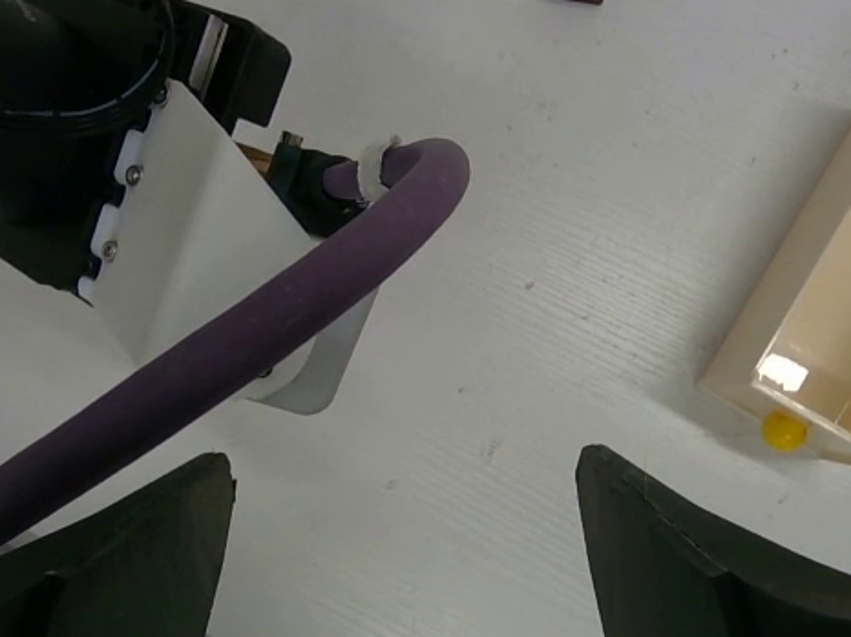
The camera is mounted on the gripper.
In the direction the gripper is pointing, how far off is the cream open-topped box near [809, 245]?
Roughly 6.5 in.

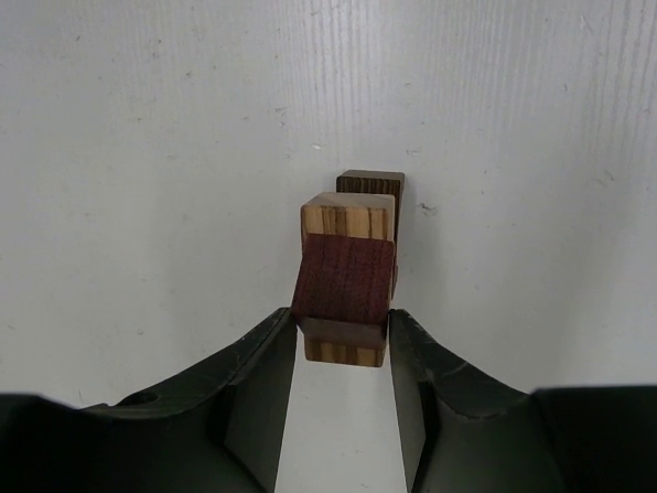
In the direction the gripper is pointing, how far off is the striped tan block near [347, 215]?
Roughly 0.8 in.

